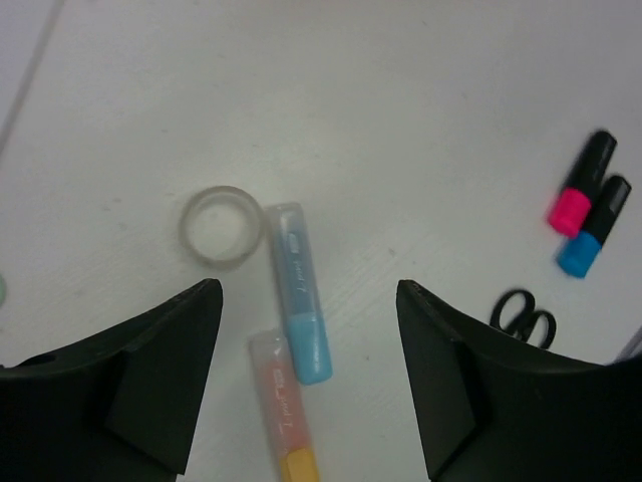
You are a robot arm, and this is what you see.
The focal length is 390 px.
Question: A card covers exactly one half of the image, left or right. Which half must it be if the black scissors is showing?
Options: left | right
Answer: left

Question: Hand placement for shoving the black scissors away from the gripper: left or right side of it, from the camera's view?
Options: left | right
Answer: left

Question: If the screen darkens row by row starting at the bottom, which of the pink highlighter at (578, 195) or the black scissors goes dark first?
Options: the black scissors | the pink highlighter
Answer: the black scissors

